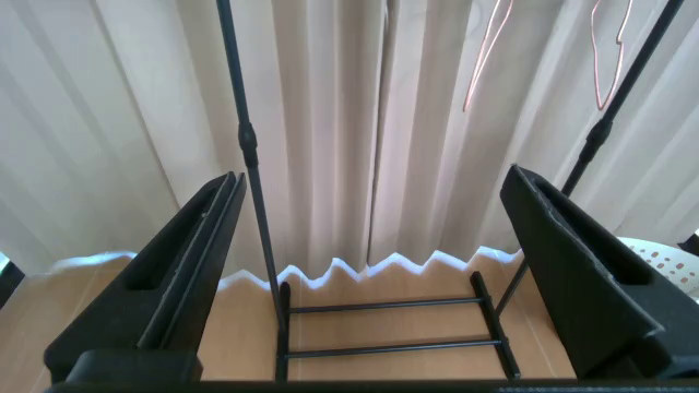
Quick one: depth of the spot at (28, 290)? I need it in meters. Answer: 1.41 m.
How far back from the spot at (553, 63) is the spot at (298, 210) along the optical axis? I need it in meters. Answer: 0.27 m.
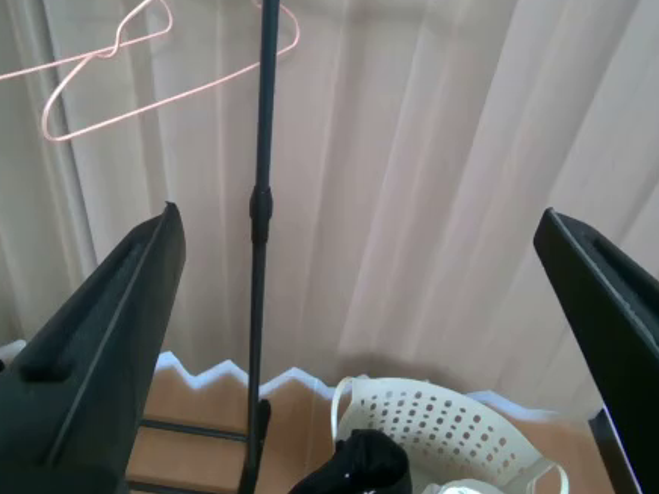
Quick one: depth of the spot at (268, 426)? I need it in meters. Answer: 1.36 m.
